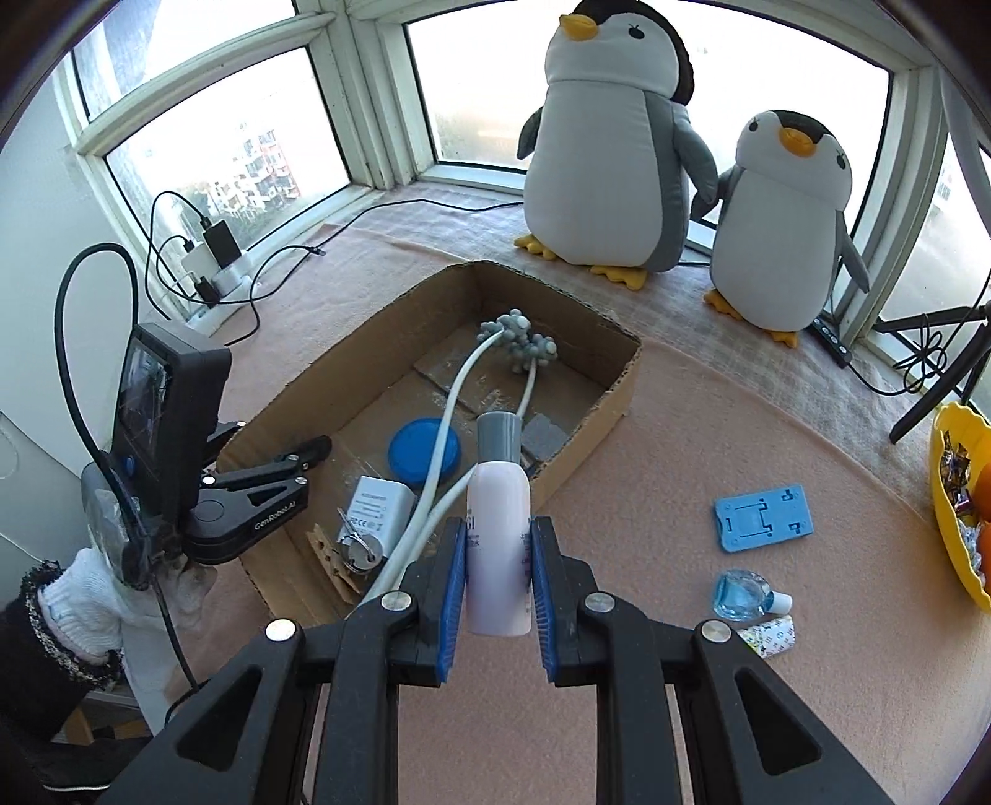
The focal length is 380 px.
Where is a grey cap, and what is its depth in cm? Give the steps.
Pixel: (500, 428)
Edges: (476, 436), (520, 437)
Span in the image = √((520 − 476)² + (437 − 436)²) = 44 px
True span ≈ 1.4 cm
Depth = focal length × true span / span in the image = 380 × 1.4 / 44 = 12.1 cm
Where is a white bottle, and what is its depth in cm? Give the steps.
Pixel: (497, 585)
Edges: (467, 523), (529, 523)
Span in the image = 529 − 467 = 62 px
True span ≈ 1.8 cm
Depth = focal length × true span / span in the image = 380 × 1.8 / 62 = 11.0 cm
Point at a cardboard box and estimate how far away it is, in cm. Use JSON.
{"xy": [394, 370], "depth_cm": 30.2}
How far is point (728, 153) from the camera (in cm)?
26.9
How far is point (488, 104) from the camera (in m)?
0.406
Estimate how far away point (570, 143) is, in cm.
27.1
